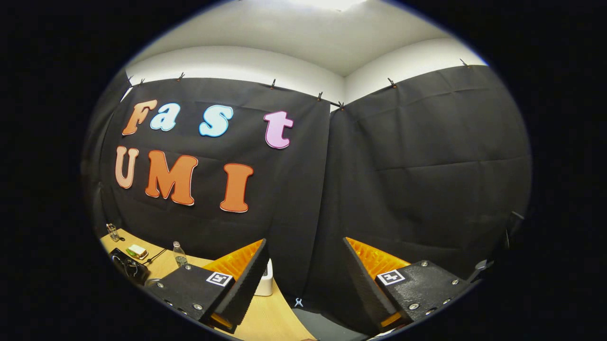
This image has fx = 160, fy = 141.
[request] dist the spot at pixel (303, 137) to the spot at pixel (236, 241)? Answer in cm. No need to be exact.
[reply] I get 87cm.
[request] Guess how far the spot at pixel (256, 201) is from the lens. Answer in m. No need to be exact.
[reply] Somewhere near 0.83m.
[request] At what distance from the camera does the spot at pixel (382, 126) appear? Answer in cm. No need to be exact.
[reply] The camera is 75cm from the spot at pixel (382, 126).
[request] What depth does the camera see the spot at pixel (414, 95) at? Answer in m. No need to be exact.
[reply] Maybe 0.56m.
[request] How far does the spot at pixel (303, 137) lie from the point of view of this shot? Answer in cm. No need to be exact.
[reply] It's 100cm away.
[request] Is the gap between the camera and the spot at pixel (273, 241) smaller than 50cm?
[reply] No.
